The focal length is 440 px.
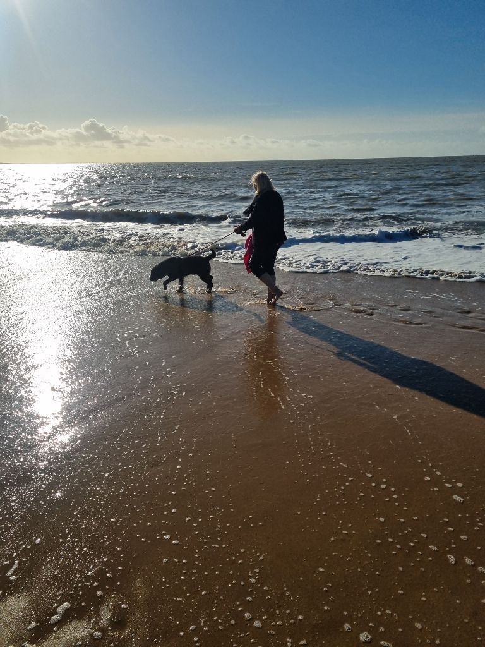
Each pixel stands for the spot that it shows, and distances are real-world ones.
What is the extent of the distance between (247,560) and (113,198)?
26547 mm

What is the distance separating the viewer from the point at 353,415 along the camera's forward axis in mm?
3482

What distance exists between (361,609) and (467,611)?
46 cm

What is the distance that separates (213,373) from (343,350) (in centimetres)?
146

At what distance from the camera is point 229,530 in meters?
2.41

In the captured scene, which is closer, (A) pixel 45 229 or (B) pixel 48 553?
(B) pixel 48 553

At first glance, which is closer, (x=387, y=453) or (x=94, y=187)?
(x=387, y=453)

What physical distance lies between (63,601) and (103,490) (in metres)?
0.74

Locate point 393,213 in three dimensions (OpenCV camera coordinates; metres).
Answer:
(5.62, -4.09, 16.36)

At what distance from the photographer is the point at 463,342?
16.0 feet

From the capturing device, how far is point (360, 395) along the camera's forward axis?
3.78 m

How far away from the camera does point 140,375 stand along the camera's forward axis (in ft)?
13.8

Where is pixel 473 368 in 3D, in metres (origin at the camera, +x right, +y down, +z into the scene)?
(2.24, 0.44, 4.25)

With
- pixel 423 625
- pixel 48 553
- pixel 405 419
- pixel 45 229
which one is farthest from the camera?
pixel 45 229

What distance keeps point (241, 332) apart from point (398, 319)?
6.82 ft

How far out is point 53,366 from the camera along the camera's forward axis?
4.41m

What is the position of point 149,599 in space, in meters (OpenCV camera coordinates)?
(-0.43, 1.29, 2.04)

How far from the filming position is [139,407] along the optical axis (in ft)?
12.0

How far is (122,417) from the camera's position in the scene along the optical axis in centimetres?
351

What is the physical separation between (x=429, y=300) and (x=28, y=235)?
10.8 metres

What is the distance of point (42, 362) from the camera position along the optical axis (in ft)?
14.7

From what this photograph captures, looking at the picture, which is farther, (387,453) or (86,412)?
(86,412)

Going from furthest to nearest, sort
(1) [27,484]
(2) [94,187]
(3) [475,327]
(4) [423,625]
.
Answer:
1. (2) [94,187]
2. (3) [475,327]
3. (1) [27,484]
4. (4) [423,625]
